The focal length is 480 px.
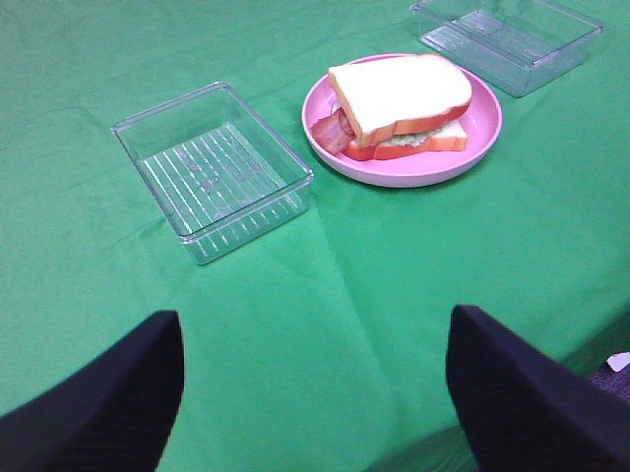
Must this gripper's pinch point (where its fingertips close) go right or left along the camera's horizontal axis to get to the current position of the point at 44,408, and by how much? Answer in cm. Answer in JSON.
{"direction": "left", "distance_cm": 4.1}

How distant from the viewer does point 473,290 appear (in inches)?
16.15

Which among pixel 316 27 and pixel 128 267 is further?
pixel 316 27

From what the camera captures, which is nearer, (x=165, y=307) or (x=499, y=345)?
(x=499, y=345)

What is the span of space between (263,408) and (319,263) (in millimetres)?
133

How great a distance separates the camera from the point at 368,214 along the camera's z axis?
0.470 m

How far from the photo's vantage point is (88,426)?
0.237ft

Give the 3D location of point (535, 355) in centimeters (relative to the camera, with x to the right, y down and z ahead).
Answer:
(4.2, 2.7, 9.3)

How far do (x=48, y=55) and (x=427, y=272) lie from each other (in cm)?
61.8

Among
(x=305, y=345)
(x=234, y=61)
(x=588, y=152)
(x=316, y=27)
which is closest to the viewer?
(x=305, y=345)

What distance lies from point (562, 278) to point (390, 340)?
0.159 metres

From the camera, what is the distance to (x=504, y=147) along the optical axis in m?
0.520

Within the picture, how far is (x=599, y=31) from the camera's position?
0.575 meters

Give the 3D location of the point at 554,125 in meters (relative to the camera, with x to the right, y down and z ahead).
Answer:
(0.265, -0.098, 0.538)

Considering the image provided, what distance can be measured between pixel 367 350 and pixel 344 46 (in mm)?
444

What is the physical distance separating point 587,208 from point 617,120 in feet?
0.480

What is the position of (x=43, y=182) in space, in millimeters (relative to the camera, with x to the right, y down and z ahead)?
(-290, -35, 528)

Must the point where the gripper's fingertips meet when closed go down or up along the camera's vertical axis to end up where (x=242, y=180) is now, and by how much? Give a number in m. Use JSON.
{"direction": "up", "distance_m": 0.068}

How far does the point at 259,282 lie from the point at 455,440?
0.644 feet

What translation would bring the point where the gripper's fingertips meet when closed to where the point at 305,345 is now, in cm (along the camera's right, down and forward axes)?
(-0.6, 7.3, 26.5)

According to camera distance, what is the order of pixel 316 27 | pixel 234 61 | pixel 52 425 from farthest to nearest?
1. pixel 316 27
2. pixel 234 61
3. pixel 52 425

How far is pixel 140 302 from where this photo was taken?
1.384 feet

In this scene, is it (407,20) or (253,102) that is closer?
(253,102)

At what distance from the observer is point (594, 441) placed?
6.5 centimetres

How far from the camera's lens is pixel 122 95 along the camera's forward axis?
24.62 inches

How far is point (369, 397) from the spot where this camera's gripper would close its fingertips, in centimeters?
26.1

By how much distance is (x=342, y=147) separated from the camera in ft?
1.669
